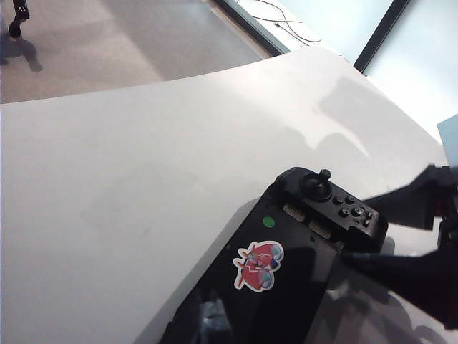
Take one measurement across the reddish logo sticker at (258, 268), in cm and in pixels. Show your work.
True span ~ 3.7 cm
Edge pixels: (258, 243), (258, 292)
Span in pixels = 292 - 243 = 49 px
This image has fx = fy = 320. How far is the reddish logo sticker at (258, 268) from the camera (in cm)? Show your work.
Depth = focal length * true span / span in pixels = 320 * 3.7 / 49 = 24.2 cm
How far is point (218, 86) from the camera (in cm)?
41.7
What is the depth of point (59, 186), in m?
0.272
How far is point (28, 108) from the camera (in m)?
0.312
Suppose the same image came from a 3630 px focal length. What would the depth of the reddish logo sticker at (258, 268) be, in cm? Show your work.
Depth = focal length * true span / span in pixels = 3630 * 3.7 / 49 = 274.1 cm
